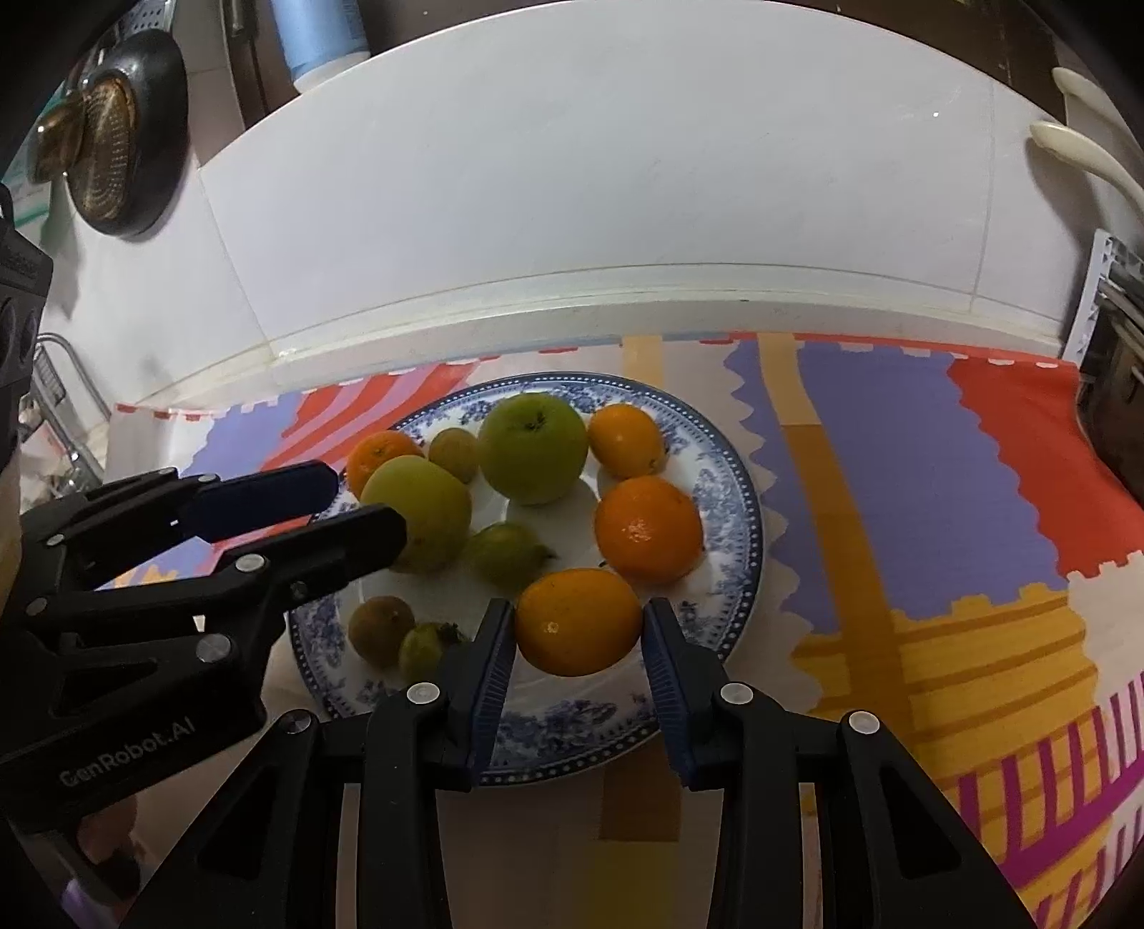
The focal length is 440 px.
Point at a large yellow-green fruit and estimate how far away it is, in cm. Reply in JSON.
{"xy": [435, 504], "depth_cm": 16.4}
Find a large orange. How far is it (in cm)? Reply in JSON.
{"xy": [371, 453], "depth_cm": 19.7}
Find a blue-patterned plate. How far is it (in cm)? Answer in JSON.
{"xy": [558, 724], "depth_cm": 12.8}
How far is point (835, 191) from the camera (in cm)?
18.8
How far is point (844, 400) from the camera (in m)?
0.22
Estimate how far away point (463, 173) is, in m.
0.21
